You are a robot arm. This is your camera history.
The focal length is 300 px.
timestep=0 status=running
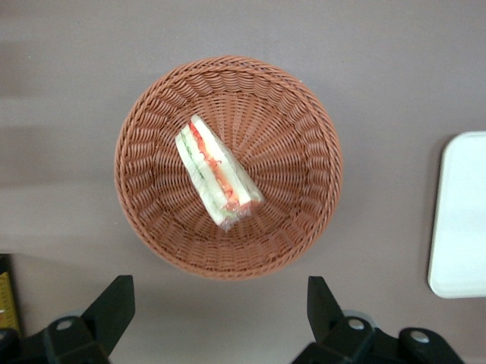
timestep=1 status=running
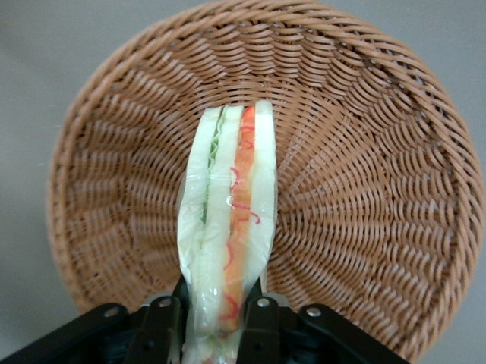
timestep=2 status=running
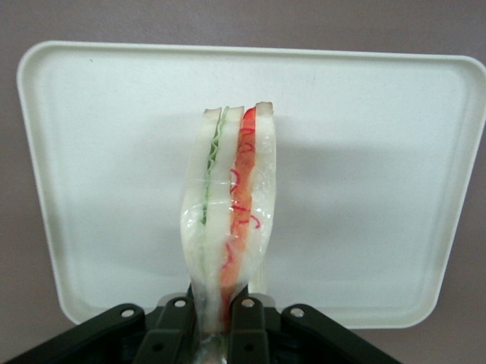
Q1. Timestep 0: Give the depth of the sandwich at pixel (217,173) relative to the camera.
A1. 33.0 cm

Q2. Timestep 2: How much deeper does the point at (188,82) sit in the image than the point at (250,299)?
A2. 12.2 cm

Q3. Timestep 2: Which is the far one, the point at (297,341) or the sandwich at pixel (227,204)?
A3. the sandwich at pixel (227,204)

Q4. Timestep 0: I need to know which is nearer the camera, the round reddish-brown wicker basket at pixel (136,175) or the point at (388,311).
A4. the round reddish-brown wicker basket at pixel (136,175)

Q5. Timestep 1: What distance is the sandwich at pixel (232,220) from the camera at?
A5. 14.2 cm

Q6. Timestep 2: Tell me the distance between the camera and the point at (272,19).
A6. 23.1 cm

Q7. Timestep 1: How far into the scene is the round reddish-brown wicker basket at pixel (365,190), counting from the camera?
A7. 22.7 cm

